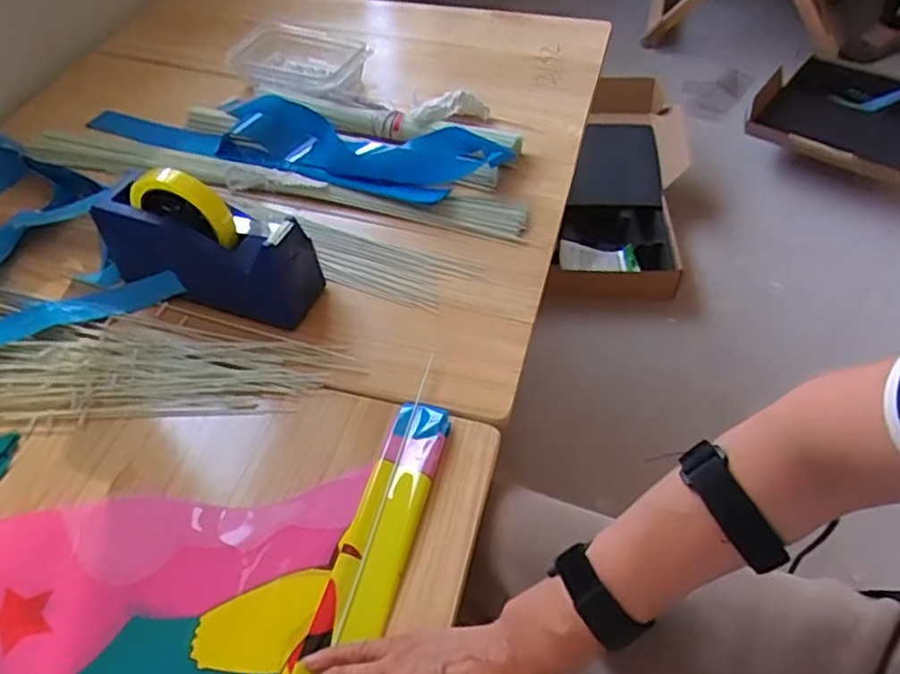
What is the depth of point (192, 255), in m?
0.577
